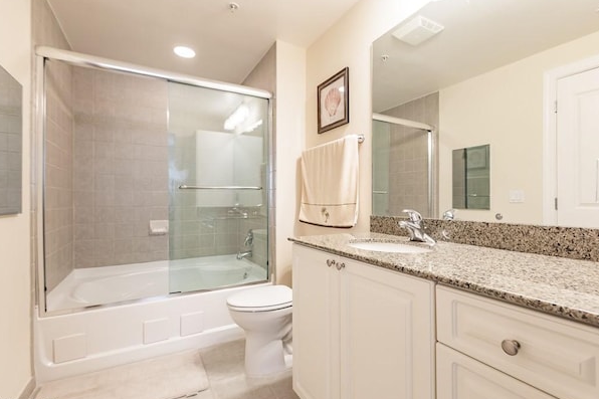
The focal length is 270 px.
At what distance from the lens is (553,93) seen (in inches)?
36.0

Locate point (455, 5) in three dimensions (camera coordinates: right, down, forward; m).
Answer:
(0.74, -0.91, 1.26)

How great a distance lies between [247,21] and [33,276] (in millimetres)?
2107

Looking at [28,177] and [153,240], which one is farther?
[153,240]

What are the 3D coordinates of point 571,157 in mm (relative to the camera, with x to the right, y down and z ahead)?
(898, -139, 870)

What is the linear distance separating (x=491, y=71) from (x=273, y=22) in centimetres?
156

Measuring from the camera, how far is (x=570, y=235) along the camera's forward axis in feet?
2.84

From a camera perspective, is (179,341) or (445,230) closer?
(445,230)

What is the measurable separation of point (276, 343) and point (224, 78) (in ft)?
8.61

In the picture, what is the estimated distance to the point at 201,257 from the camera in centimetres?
231

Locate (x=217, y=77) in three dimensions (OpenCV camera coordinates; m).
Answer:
(-0.87, -1.30, 2.95)

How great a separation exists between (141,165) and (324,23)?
2150 millimetres

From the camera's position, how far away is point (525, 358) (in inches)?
21.1

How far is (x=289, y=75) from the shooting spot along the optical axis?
234 cm

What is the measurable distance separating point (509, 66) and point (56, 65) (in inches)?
109

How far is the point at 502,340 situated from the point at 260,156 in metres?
2.18

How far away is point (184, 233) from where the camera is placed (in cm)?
226

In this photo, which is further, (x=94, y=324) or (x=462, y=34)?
(x=94, y=324)

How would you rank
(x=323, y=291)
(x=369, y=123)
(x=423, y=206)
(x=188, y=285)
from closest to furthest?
(x=323, y=291) < (x=423, y=206) < (x=369, y=123) < (x=188, y=285)

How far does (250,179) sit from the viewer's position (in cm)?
251

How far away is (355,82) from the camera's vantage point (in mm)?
1815

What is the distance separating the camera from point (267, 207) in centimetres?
237

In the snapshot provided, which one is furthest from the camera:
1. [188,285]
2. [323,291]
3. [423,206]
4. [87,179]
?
[87,179]
